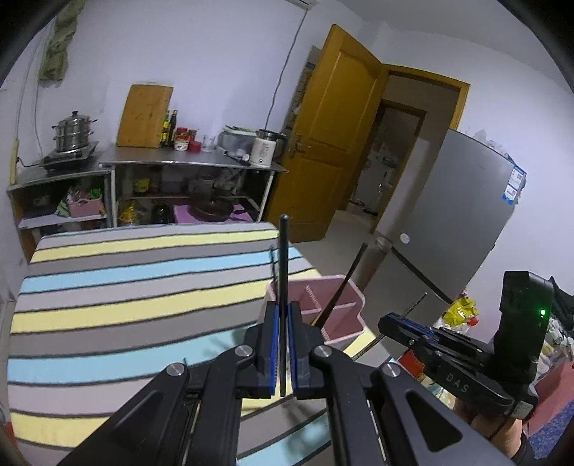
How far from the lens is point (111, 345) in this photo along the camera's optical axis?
0.246 metres

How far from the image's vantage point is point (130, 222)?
1.188 m

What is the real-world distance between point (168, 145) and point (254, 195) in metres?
0.762

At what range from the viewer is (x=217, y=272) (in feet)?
1.565

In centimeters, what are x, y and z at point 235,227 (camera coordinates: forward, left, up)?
(66.4, 15.0, 7.0)

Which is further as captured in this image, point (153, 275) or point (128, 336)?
point (153, 275)

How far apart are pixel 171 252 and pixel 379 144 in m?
3.839

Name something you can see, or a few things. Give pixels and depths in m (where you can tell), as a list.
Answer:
- wooden cutting board (145, 117): 1.016 m
- steel counter (185, 156): 1.127 m
- pink holder (337, 308)
- steamer pot (74, 131)
- grey refrigerator (448, 222): 0.865 m
- black chopstick (283, 280): 0.111 m

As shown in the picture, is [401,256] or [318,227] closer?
[401,256]

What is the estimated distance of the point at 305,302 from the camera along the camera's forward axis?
33.3 centimetres

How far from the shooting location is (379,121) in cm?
283.5

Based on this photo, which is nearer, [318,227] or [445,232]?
[445,232]

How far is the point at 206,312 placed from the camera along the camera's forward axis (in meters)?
0.377

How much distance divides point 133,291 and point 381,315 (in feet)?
4.270

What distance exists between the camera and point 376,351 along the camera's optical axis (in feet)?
1.353

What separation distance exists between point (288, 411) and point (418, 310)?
1065 millimetres

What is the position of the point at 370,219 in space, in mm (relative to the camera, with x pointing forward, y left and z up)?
(3659, -1506, 541)

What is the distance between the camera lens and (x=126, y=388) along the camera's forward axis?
0.677ft
